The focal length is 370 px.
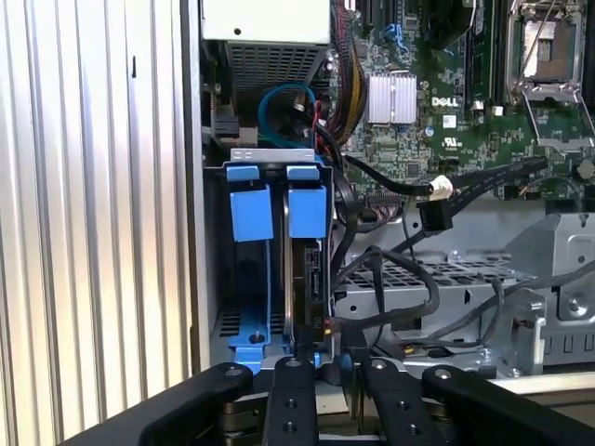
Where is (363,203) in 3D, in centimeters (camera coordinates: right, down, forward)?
(6.0, -2.2, 34.1)

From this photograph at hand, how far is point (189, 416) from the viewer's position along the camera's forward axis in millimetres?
92

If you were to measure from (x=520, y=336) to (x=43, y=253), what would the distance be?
1.281 ft

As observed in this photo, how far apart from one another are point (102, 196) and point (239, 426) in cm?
29.3

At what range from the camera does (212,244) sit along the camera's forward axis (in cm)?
23.4

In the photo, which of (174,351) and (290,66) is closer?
(290,66)

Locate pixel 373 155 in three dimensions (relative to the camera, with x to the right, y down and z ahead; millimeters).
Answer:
(69, -66, 338)

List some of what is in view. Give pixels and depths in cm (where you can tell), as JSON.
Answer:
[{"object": "ribbed metal desk", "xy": [94, 233], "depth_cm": 33.5}, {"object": "loose black cables", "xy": [429, 287]}, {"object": "flat rectangular disk", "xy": [307, 280], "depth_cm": 20.5}, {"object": "circuit board", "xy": [409, 139], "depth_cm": 34.1}, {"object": "bright blue plastic carrier", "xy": [307, 212], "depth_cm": 19.8}]

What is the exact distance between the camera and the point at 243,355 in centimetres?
21.1

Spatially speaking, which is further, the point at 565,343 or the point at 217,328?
the point at 565,343

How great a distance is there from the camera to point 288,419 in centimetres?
8.3

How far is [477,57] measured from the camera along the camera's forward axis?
32.7 cm

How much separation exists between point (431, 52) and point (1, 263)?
435 mm

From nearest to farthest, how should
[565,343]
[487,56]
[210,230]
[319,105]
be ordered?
[210,230] < [319,105] < [565,343] < [487,56]

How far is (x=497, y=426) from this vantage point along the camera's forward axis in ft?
0.28

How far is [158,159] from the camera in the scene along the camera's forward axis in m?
0.34

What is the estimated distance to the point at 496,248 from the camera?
0.38 metres

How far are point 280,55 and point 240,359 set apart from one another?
16.8 cm
